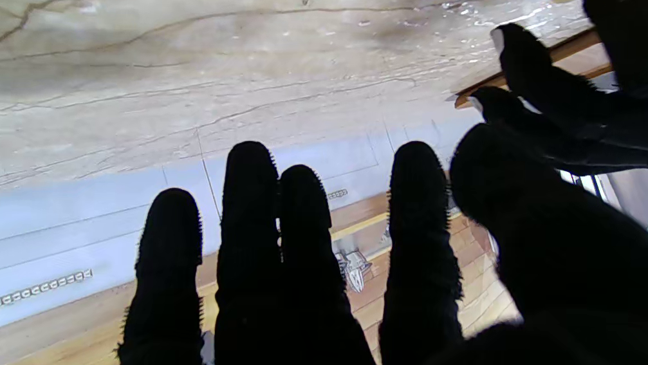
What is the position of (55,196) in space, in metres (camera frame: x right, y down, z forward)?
(-0.270, 0.013, 0.346)

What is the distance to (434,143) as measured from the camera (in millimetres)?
730

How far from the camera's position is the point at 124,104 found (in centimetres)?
20.3

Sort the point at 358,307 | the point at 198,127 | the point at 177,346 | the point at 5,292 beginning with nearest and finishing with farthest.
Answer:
1. the point at 177,346
2. the point at 198,127
3. the point at 5,292
4. the point at 358,307

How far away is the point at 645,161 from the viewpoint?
149 millimetres

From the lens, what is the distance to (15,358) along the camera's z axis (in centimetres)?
31.0

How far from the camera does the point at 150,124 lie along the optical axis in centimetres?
25.2

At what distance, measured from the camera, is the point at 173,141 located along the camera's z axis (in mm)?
311

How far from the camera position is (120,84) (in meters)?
0.18

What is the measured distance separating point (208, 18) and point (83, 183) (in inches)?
12.12

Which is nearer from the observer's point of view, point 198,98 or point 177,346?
point 177,346

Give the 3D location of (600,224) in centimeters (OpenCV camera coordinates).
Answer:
(4.4, 0.7, 5.7)

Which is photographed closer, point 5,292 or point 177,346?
point 177,346

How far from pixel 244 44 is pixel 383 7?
0.238 feet

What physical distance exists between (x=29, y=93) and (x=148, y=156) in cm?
18.4

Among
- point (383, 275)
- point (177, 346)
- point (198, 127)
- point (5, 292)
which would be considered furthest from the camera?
point (383, 275)

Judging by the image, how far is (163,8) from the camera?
12.7cm

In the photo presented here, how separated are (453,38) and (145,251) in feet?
0.78

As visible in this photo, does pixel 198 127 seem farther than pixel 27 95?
Yes

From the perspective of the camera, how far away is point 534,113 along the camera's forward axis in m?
0.17

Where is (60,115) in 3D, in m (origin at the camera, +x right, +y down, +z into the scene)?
(-0.148, -0.038, 0.192)

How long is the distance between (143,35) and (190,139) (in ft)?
0.61

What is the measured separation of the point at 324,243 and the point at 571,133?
12.0 cm
